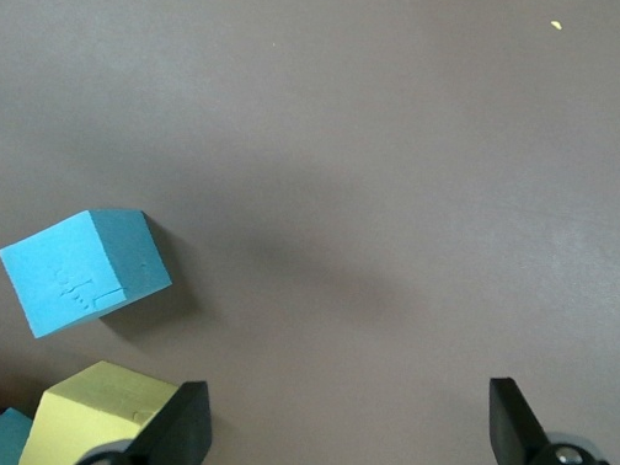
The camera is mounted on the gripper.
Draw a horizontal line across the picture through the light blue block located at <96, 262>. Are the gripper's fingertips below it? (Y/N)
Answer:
Y
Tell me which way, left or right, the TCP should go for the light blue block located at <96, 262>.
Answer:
left
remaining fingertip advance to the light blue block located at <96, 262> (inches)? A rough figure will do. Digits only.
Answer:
5
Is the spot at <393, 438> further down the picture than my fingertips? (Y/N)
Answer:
Y
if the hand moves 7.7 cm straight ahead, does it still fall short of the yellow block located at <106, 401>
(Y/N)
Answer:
Y
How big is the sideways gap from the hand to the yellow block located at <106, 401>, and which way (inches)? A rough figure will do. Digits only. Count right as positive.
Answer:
-6
